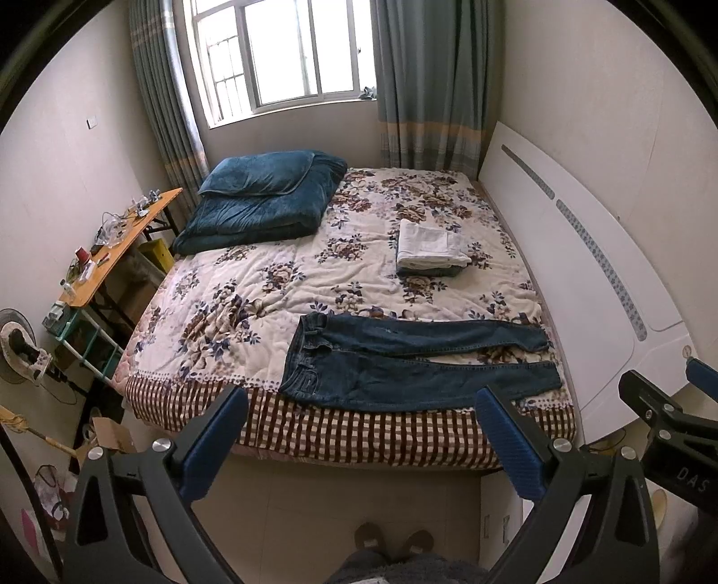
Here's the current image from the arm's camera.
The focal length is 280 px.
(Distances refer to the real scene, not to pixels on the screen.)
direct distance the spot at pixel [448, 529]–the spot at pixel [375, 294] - 96.2 centimeters
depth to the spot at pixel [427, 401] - 70.3 centimeters
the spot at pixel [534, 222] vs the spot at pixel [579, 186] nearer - the spot at pixel [579, 186]
